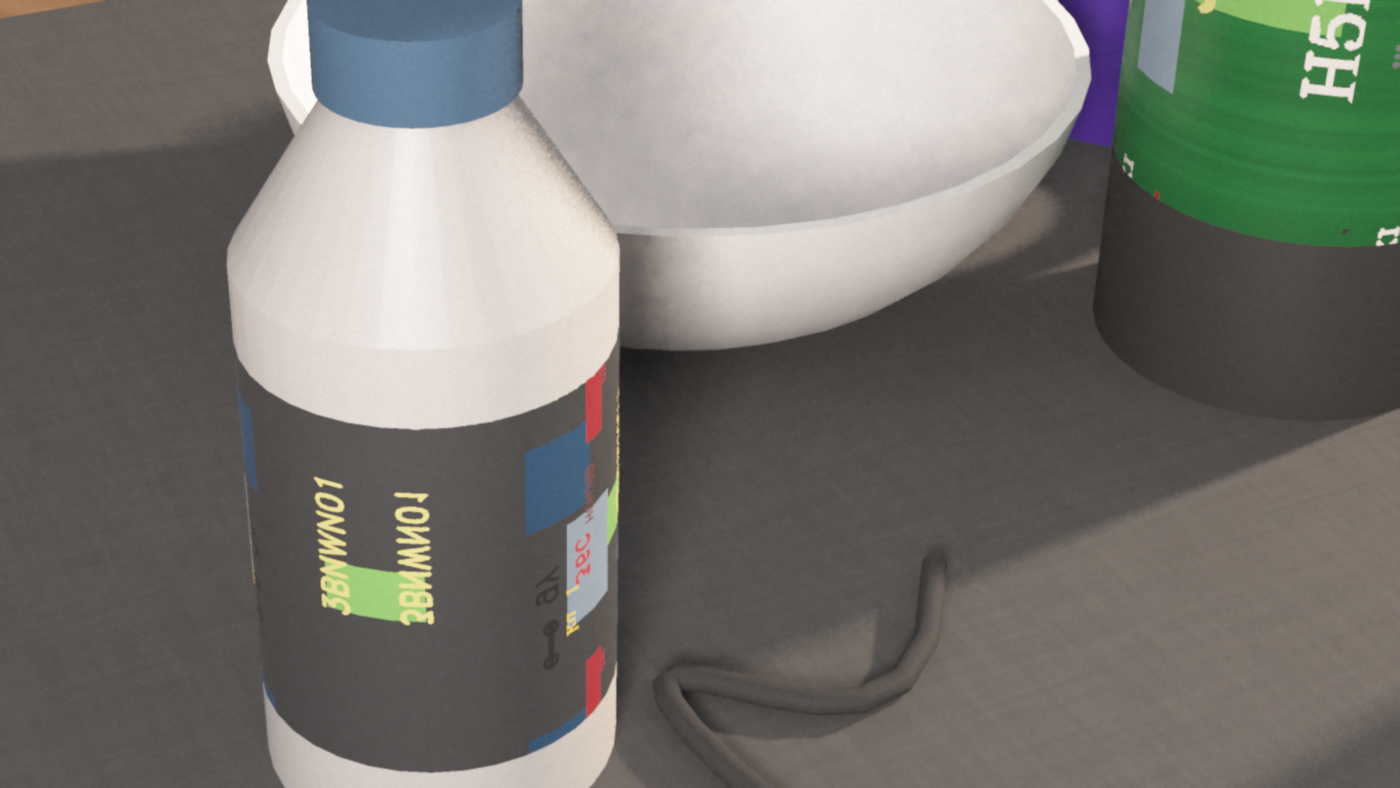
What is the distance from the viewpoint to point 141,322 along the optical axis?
0.537m

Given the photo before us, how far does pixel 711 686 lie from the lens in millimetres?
435

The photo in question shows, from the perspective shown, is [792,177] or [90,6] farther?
[90,6]

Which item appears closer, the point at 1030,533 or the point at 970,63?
the point at 1030,533

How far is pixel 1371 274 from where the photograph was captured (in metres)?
0.498

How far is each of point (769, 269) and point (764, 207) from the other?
0.104 meters

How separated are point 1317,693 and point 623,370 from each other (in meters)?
0.158

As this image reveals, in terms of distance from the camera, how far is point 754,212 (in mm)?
576

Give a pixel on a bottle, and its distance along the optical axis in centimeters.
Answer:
(429, 417), 36.2 centimeters

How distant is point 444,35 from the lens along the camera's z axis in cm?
34.8

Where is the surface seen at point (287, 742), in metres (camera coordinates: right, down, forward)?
(-0.065, 0.055, 0.408)

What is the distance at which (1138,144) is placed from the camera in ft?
1.675

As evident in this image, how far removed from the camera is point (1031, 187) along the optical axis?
0.508m

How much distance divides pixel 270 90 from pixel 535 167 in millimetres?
282

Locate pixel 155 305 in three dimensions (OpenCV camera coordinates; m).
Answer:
(-0.115, -0.019, 0.543)

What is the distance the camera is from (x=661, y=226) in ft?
1.867

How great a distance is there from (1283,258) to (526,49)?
7.63 inches

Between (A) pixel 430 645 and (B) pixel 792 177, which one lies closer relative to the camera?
(A) pixel 430 645
